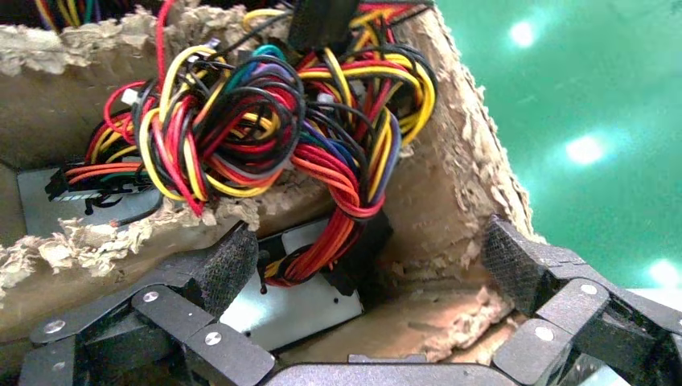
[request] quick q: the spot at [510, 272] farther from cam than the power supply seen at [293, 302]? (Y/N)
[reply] N
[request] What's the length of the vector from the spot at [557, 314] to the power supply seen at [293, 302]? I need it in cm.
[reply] 15.5 centimeters
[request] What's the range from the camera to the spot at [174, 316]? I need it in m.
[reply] 0.082 meters
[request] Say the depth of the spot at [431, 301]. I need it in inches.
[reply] 7.0 inches
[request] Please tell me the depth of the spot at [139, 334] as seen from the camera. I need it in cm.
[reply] 8.2 centimeters
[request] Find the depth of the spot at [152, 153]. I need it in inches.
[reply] 4.4 inches
